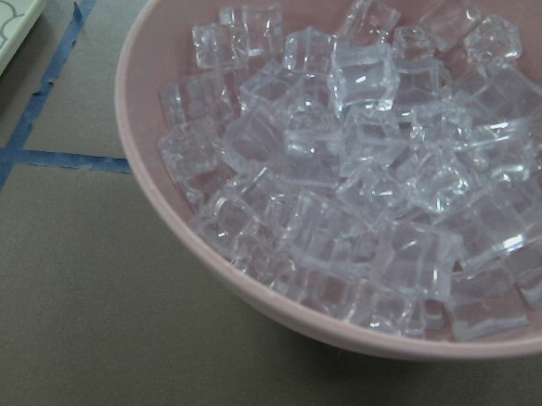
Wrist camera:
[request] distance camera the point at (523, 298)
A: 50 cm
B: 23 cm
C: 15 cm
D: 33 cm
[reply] C
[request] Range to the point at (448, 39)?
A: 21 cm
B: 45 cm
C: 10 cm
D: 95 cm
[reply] A
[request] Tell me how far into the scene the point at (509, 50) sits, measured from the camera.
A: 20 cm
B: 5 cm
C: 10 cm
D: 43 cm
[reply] A
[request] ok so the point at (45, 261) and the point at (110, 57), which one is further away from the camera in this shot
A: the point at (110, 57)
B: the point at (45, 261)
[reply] A
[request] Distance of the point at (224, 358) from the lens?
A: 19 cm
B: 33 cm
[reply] A
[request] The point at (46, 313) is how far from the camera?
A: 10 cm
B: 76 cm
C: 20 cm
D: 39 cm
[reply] C
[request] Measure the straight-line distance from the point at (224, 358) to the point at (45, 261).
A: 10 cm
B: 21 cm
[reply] A
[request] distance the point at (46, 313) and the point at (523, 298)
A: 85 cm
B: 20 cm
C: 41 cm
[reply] B
